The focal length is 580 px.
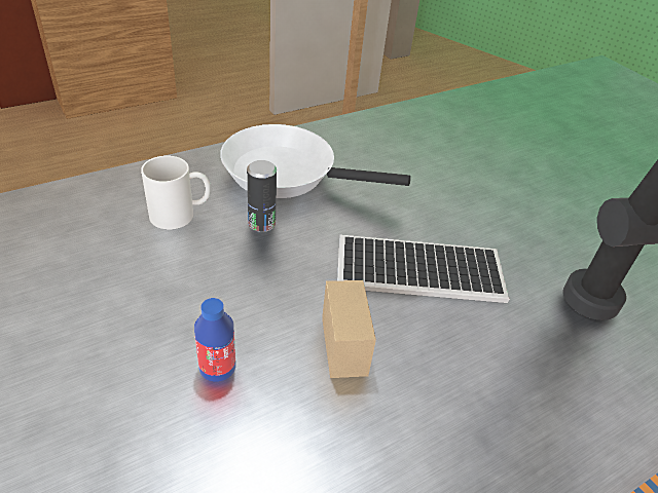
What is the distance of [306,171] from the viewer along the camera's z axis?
1253 mm

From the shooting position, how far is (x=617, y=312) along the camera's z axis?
3.254 feet

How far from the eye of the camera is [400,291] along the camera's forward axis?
1.001 meters

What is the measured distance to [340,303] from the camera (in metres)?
0.859

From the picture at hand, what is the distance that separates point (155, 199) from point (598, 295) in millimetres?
795

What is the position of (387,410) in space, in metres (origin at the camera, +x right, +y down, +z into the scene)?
(0.084, 0.238, 0.833)

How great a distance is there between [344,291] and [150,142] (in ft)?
6.626

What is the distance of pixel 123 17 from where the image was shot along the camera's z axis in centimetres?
256.5

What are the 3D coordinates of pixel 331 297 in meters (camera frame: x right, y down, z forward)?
(0.004, 0.077, 0.866)

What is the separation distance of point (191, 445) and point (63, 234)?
502 millimetres

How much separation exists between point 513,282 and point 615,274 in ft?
0.560

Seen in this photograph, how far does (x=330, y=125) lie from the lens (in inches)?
55.45

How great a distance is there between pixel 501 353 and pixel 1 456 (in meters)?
0.729

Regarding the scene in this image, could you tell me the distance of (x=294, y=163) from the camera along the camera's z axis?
126.9 centimetres

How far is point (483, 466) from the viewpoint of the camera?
780 mm

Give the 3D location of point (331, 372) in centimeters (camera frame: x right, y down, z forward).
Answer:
(0.4, 18.7, 85.6)

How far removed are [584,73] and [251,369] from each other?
1449mm

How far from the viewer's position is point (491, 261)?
1.063m
